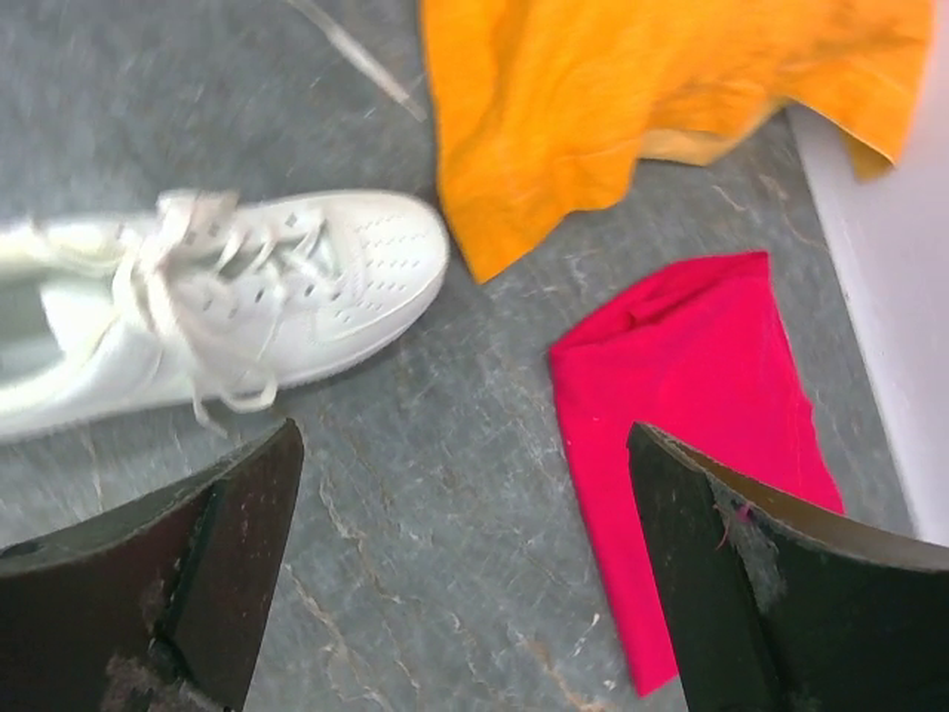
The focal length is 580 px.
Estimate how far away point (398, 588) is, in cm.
35.3
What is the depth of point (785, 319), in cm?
52.7
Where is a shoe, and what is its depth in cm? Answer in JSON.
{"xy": [202, 300], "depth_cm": 23.8}
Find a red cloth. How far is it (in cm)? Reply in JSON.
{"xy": [687, 356], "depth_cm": 44.5}
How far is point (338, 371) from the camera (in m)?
0.342
